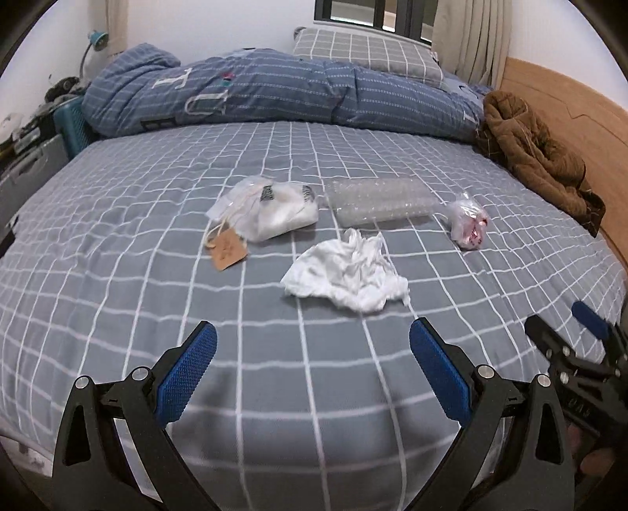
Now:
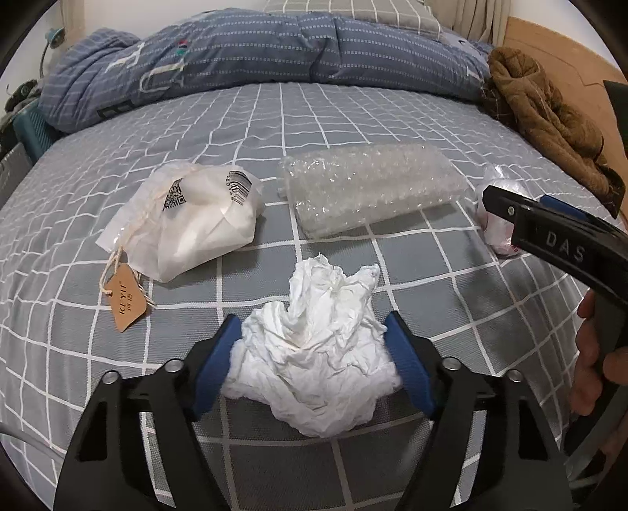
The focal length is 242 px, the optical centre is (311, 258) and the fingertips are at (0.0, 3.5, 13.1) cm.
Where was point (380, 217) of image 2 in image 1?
[383, 218]
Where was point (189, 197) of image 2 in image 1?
[277, 196]
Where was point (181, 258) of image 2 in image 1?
[276, 227]
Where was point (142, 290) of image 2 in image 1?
[242, 245]
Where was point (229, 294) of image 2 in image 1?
[300, 250]
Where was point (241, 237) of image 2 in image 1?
[312, 218]
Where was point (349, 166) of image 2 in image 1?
[367, 189]
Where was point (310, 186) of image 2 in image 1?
[346, 198]
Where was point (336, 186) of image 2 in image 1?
[360, 199]
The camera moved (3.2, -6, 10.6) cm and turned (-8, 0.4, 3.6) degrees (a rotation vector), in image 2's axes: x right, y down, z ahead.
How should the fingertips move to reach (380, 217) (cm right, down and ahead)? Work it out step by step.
Same point in image 1: (383, 218)
Lens distortion: small
Without the rotation = (383, 218) rotated by (8, -0.4, -3.6) degrees = (380, 178)
Parallax in y = 178 - 217 = -39 px
Pixels from centre = 178 - 258 = -80 px
Depth = (focal length × move down - pixels from centre × move ahead) / parallax = (242 × (-6) - (-80) × 10.6) / (-39) = (-1452 - (-848)) / (-39) = -604 / (-39) = 15.5 cm
Right of the camera ≈ 4.6 cm
Down from the camera ≈ -2.7 cm
Offset = (right, down, depth) - fingertips = (4.6, -2.7, 15.5) - (0.0, 3.5, 13.1) = (4.6, -6.2, 2.4) cm
Is that point where the fingertips would close? no
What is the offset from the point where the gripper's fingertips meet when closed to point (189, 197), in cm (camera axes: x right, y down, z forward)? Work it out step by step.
Same point in image 1: (277, 196)
Lens distortion: too large to triangulate
Depth by eye ≈ 13.0 cm
Right of the camera ≈ -7.4 cm
Down from the camera ≈ -3.6 cm
Offset = (right, down, depth) - fingertips = (-7.4, -3.6, 13.0) - (0.0, 3.5, 13.1) = (-7.4, -7.1, -0.1) cm
Is that point where the fingertips would close? no
